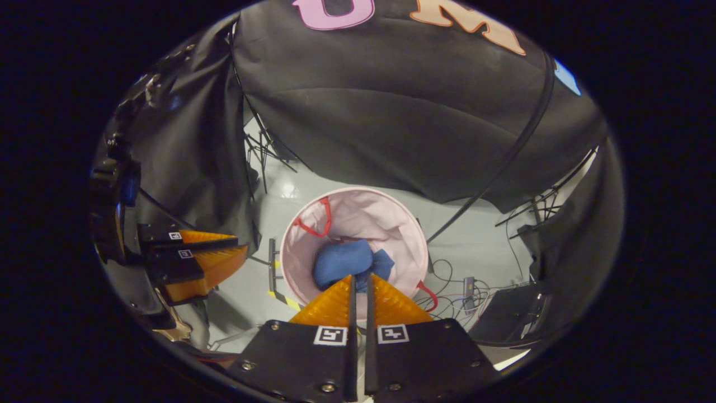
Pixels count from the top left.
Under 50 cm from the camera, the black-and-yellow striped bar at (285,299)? nope
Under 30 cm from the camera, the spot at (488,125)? nope
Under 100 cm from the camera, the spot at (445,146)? yep
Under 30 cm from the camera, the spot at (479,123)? nope
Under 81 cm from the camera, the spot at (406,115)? yep
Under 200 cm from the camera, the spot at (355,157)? yep
